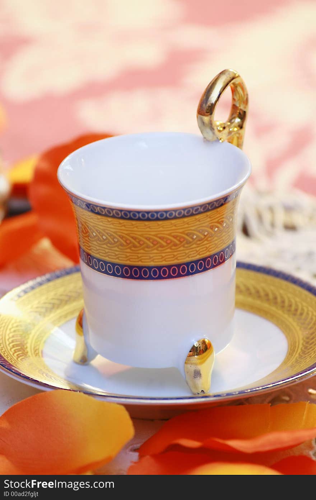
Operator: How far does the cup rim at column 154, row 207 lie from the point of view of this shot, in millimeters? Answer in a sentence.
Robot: By my estimate, the cup rim at column 154, row 207 is 294 mm from the camera.
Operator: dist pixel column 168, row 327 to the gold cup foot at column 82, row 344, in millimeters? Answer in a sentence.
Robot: The direct distance between pixel column 168, row 327 and the gold cup foot at column 82, row 344 works out to 41 mm.
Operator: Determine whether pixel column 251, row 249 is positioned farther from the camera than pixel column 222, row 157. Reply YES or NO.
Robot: YES
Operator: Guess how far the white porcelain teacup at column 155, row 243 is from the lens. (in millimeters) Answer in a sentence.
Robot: Seen from the camera, the white porcelain teacup at column 155, row 243 lies at a depth of 304 mm.
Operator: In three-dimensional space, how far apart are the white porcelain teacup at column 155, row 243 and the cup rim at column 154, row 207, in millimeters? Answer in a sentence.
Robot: The actual distance between the white porcelain teacup at column 155, row 243 and the cup rim at column 154, row 207 is close to 15 mm.
